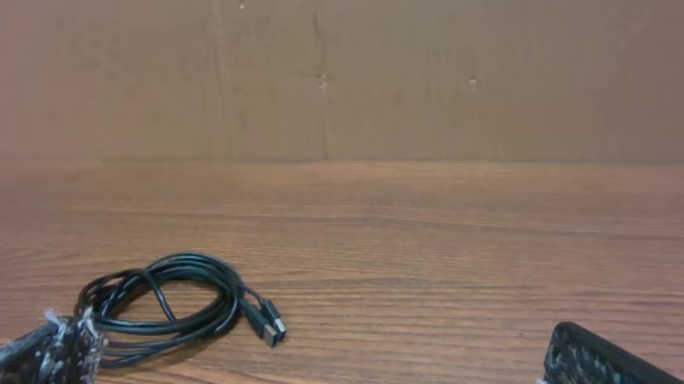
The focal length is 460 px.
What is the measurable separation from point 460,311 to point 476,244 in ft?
0.315

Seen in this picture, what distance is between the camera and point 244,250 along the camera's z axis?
0.471 m

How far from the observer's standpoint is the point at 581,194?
0.517 m

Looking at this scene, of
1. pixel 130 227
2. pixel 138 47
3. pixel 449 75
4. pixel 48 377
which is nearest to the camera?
pixel 48 377

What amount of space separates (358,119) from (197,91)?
0.240 meters

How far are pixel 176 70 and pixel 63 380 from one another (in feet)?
2.074

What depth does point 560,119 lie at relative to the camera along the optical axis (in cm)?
57.3

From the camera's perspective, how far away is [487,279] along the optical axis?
1.318 ft

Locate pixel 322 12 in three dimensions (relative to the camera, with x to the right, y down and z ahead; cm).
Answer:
(-2.5, -22.7, 57.1)

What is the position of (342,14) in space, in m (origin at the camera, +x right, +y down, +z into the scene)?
(0.000, -0.222, 0.568)

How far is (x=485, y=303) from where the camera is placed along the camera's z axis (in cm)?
37.5

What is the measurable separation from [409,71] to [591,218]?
0.881 feet

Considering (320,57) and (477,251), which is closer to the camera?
(477,251)

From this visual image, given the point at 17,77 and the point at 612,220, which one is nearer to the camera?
the point at 612,220

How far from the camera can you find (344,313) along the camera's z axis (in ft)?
1.235

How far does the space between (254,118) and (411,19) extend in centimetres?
25.6

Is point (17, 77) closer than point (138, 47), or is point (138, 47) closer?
point (138, 47)

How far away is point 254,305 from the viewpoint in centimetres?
39.3

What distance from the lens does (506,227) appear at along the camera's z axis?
470 millimetres

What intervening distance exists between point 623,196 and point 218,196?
1.546ft

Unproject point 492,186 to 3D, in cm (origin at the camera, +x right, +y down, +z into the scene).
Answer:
(17.8, -0.7, 55.5)

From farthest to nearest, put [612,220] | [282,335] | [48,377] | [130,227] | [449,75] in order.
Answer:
[449,75] > [130,227] > [612,220] > [282,335] > [48,377]

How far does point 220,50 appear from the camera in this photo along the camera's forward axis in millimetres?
621
